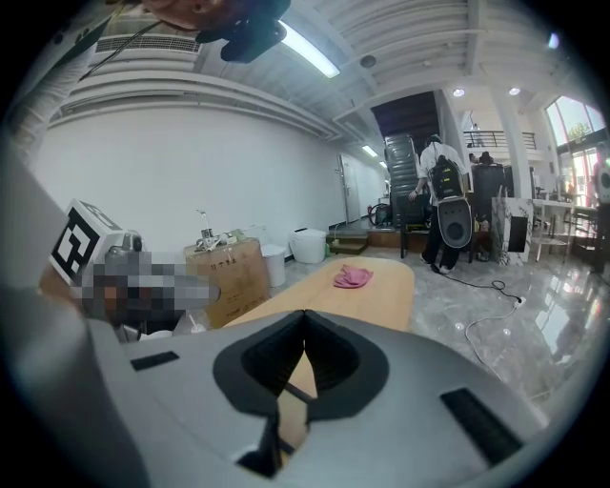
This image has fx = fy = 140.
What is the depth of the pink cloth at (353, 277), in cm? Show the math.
Physical size ≈ 15.8 cm
Edges: (336, 275), (370, 279)
Size in pixels = √((370 - 336)² + (279 - 275)²) = 34 px
Depth = focal length · physical size / size in pixels = 140 · 15.8 / 34 = 65.1 cm
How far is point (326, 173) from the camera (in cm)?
313.9
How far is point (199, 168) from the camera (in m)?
1.344
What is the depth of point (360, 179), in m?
4.571
